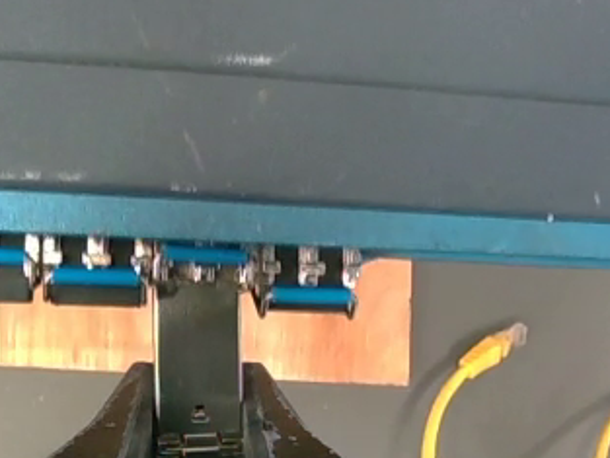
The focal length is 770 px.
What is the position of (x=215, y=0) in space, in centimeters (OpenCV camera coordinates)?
(-1.1, -2.8, 9.6)

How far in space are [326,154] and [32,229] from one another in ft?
0.122

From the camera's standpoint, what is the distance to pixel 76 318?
364mm

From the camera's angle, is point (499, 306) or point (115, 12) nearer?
point (115, 12)

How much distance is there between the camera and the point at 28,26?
90mm

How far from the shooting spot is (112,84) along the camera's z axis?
91mm

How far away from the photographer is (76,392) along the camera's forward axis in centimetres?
36.6

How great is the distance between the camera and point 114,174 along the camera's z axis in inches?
3.56

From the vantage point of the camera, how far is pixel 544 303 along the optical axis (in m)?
0.429

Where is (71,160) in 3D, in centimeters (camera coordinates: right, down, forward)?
(-2.8, -0.8, 8.9)

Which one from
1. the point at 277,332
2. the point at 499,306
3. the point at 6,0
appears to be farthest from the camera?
the point at 499,306

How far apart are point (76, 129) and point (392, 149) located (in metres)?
0.040

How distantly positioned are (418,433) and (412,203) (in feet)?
1.067

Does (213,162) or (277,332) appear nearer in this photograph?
(213,162)

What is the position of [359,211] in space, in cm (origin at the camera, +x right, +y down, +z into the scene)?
(0.7, -0.2, 9.8)

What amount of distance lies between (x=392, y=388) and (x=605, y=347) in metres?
0.123

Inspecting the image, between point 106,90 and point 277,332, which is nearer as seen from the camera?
point 106,90

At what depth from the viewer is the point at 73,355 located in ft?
1.184

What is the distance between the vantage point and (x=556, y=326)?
1.407 feet

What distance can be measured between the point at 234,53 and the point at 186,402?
0.055 m

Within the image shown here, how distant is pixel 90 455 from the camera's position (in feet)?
0.305

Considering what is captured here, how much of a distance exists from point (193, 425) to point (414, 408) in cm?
30.1

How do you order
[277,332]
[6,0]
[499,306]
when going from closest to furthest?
[6,0]
[277,332]
[499,306]
